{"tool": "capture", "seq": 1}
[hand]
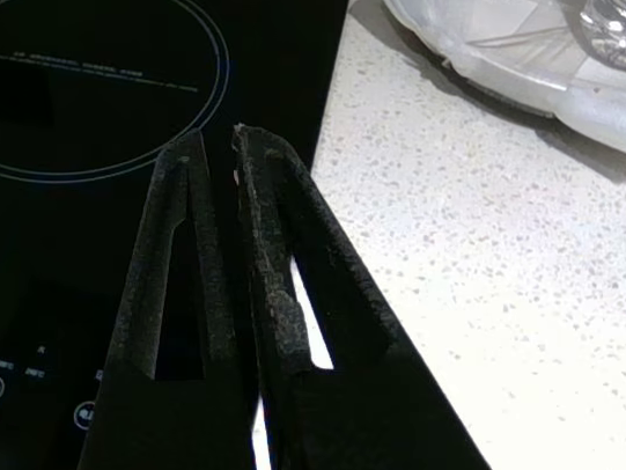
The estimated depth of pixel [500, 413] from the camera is 35.0 cm.
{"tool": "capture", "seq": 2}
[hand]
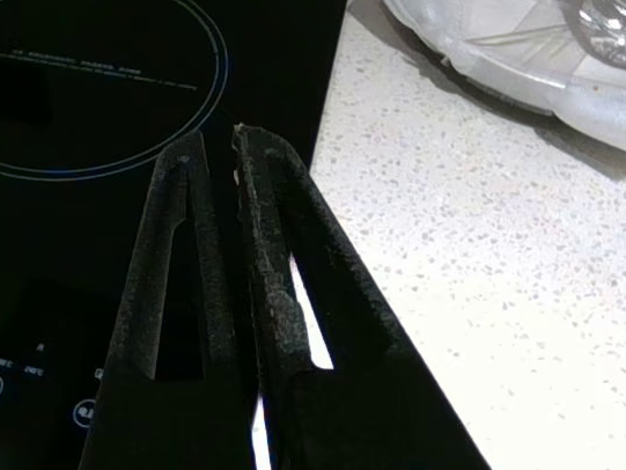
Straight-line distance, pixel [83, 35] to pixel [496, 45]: 24.8 cm.
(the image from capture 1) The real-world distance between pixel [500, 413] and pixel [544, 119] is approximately 18.9 cm.
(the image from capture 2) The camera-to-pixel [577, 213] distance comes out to 42.1 cm.
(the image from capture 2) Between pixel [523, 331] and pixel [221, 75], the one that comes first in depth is pixel [523, 331].
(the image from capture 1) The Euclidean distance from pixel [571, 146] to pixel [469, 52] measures 7.9 cm.
